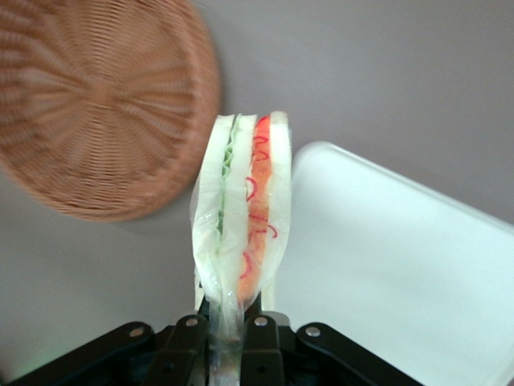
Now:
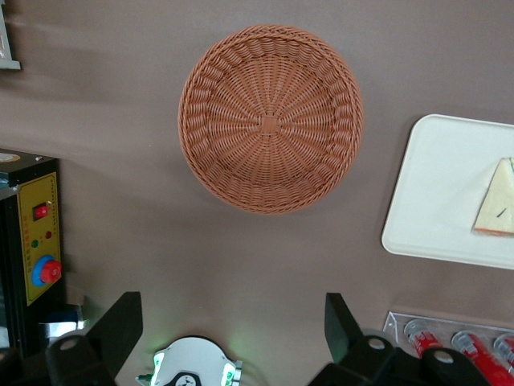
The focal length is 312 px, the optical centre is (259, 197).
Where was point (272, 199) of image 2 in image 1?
[85, 196]
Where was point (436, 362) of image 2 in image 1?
on the gripper
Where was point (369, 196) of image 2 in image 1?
hidden
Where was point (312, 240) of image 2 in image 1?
[142, 272]
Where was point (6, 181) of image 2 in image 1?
out of view
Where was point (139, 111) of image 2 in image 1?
out of view
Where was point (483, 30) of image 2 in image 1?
[418, 49]
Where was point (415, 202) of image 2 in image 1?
[287, 261]
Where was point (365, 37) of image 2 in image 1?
[260, 11]
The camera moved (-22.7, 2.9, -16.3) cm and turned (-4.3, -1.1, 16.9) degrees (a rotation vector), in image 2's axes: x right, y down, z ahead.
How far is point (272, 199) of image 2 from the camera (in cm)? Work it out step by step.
Same point in image 1: (85, 196)
Lens distortion: small
With the camera's turn undone = (85, 196) rotated by (4.3, 1.1, -16.9) degrees = (97, 222)
Shift in x = 97 - 272 = -175 px
Pixels from centre = 97 - 259 = -162 px
Depth = (focal length * move right - pixels from centre * move ahead) / shift = (312 * (-22.7) - (-162) * (-16.3)) / (-175) = (-7082.4 - 2640.6) / (-175) = -9723 / (-175) = 55.6 cm
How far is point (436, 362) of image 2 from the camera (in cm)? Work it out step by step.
Same point in image 1: it moves with the camera, so can't triangulate
Depth by eye ≈ 9.3 cm
